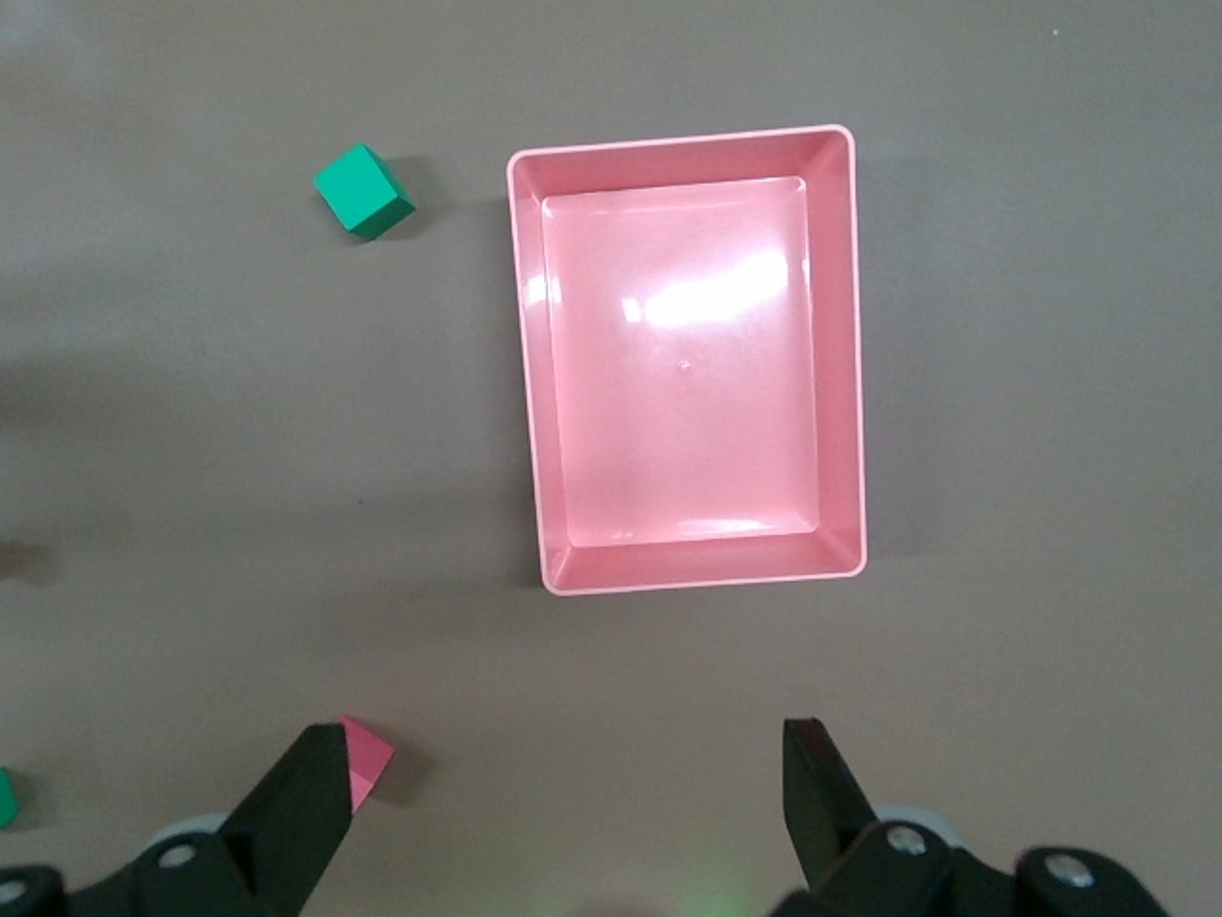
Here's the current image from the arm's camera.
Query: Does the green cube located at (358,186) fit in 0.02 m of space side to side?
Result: no
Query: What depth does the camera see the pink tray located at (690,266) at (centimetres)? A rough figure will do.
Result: about 61 cm
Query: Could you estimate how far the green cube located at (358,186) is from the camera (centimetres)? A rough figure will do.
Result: about 56 cm
